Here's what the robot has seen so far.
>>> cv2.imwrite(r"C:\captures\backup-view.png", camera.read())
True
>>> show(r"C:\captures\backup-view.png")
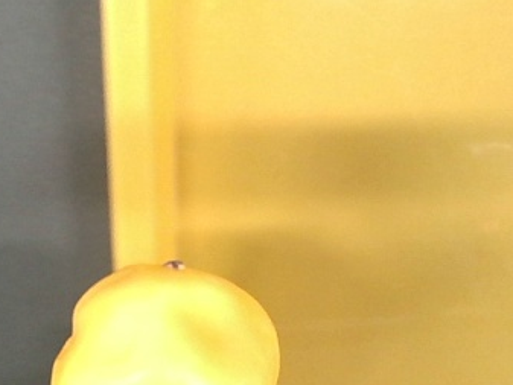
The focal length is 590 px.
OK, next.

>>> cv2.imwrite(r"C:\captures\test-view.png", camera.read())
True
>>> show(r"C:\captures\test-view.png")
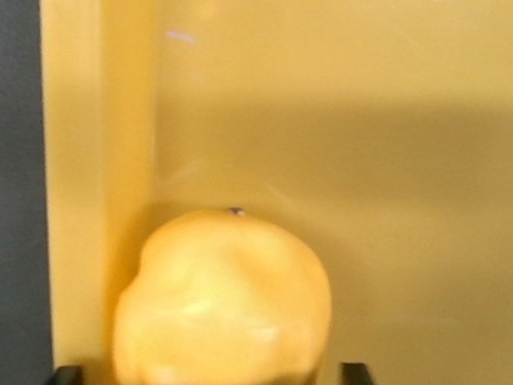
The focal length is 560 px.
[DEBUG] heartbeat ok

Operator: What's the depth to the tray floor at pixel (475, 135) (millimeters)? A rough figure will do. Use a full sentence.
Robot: From the look of it, the tray floor at pixel (475, 135) is 176 millimetres from the camera.
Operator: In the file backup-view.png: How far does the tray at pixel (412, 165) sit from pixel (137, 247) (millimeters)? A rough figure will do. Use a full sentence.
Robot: The real-world distance between pixel (137, 247) and the tray at pixel (412, 165) is approximately 123 millimetres.
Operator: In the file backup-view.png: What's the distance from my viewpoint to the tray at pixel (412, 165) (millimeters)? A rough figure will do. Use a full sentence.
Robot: The distance from the camera to the tray at pixel (412, 165) comes out to 260 millimetres.
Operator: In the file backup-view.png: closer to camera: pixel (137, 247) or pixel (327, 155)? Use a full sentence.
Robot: In the comparison between pixel (137, 247) and pixel (327, 155), the closer to the camera is pixel (137, 247).
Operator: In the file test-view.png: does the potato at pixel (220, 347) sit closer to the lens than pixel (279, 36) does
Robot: Yes.
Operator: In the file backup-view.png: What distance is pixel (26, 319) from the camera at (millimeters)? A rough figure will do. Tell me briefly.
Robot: The image puts pixel (26, 319) at a depth of 240 millimetres.
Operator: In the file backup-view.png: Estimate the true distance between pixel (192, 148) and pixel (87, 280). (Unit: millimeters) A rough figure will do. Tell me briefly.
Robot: Straight-line distance, pixel (192, 148) to pixel (87, 280): 71 millimetres.
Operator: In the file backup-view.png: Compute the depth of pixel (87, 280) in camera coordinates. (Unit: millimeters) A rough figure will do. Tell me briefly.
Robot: Measured from the camera, pixel (87, 280) is 241 millimetres away.
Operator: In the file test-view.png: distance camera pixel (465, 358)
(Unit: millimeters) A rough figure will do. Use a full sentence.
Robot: The estimated depth of pixel (465, 358) from the camera is 203 millimetres.
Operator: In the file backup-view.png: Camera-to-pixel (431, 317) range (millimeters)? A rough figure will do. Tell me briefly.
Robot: The camera depth at pixel (431, 317) is 284 millimetres.
